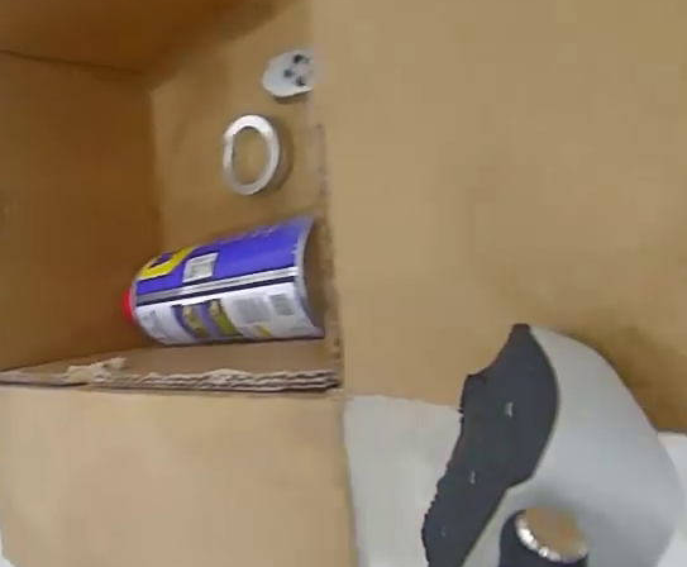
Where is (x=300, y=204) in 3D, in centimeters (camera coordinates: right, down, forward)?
(-3.0, -4.9, 38.0)

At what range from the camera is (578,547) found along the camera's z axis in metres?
0.078

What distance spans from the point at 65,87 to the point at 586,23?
0.406 m

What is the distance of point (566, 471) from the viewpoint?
0.279 ft

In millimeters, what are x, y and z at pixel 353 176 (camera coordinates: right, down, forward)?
(1, -28, 163)

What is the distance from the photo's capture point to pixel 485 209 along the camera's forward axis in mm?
142

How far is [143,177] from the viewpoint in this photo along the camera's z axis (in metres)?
0.472

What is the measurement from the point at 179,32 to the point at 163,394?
29.0cm

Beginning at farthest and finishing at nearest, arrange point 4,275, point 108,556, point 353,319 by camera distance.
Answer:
point 4,275 > point 108,556 > point 353,319

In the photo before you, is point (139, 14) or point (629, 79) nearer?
point (629, 79)

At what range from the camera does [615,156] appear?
0.126 metres

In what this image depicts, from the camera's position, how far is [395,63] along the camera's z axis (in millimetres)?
154

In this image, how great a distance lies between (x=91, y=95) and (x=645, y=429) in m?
0.456

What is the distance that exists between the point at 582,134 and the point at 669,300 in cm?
3.5

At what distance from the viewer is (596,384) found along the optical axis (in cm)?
9.7

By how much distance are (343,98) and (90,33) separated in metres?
0.304

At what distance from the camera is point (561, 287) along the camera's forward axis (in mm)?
133

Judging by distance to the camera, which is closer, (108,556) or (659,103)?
(659,103)

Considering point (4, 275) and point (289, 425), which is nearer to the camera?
point (289, 425)

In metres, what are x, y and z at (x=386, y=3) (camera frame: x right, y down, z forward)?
(0.009, -0.067, 0.155)

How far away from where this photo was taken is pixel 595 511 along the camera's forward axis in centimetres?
8.4

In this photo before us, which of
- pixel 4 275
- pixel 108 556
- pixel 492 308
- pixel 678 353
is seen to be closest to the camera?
pixel 678 353

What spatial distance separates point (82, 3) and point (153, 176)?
0.155m
